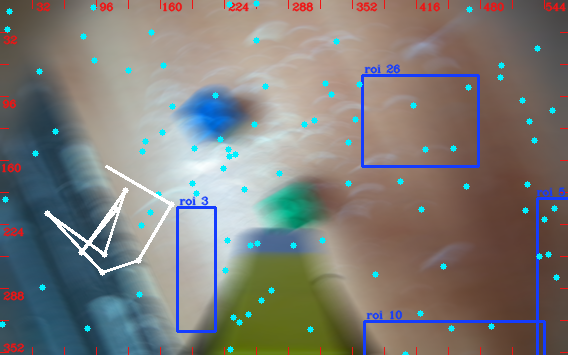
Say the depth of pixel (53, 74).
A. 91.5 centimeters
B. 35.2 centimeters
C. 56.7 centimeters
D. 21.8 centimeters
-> D
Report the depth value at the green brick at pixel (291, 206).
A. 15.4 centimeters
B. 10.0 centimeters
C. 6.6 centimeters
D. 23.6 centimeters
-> A
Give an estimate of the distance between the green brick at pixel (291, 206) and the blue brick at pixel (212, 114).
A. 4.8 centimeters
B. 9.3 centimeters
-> B
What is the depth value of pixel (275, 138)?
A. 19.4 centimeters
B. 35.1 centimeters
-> A
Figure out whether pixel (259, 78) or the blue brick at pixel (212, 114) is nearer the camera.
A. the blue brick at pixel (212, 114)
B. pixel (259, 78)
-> A
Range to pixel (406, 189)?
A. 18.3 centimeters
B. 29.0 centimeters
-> A
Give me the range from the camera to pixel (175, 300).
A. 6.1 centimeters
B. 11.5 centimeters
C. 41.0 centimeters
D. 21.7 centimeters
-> D
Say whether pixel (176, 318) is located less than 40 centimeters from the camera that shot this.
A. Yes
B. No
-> A
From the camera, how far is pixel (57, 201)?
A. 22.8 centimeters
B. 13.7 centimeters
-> A
